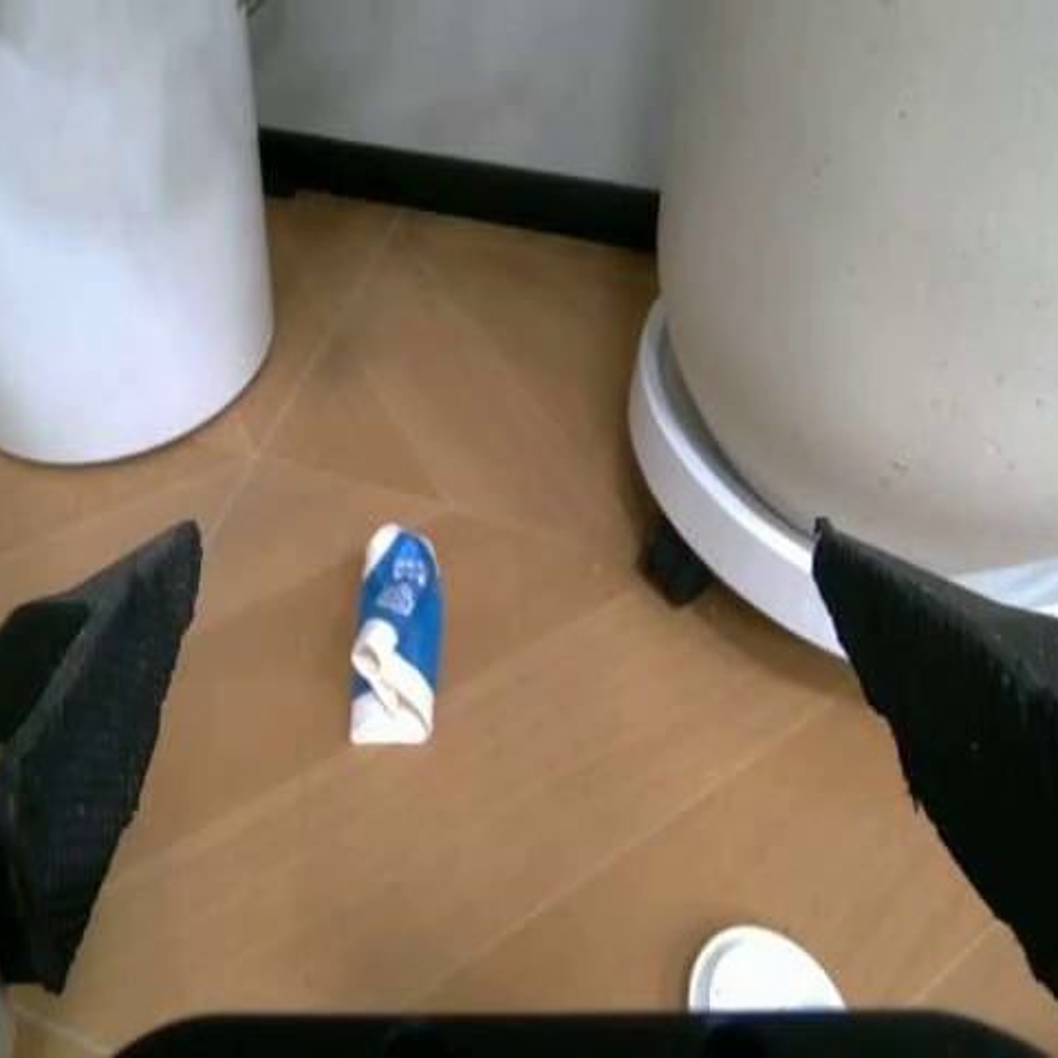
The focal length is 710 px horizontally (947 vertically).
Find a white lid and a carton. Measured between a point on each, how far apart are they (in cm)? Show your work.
White lid: pixel (763, 975), depth: about 42.0 cm
Carton: pixel (393, 660), depth: about 50.8 cm
Gap across the image: about 26.3 cm
Depth gap = 50.8 - 42.0 = 8.8 cm
Distance = sqrt(gap across the image^2 + depth gap^2) = sqrt(26.3^2 + 8.8^2) = 27.7 cm
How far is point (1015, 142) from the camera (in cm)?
31.8
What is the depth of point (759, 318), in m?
0.444
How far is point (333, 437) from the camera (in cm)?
72.9
